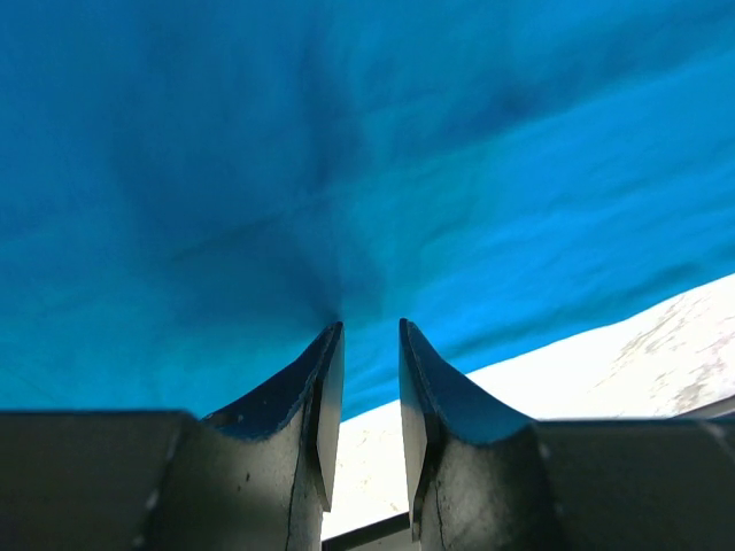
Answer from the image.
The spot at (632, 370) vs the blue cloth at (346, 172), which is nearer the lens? blue cloth at (346, 172)
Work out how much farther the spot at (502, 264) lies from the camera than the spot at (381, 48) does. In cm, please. 6.4
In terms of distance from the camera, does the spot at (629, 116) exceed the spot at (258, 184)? Yes.
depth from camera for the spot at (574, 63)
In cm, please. 11.9
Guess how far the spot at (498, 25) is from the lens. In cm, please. 10.5
